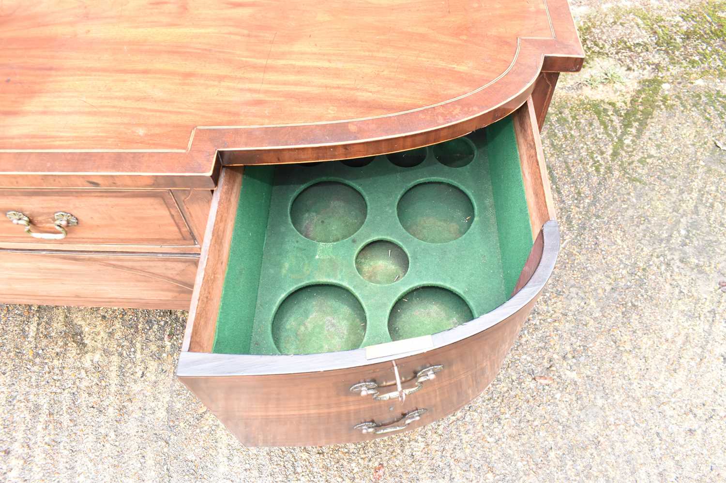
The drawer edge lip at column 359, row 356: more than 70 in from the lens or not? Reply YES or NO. NO.
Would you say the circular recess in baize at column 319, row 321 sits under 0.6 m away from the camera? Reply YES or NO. NO.
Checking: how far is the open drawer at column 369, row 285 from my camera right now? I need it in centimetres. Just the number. 93.7
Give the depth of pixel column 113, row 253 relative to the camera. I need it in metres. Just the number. 0.965
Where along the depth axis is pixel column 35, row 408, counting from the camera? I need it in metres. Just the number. 1.084
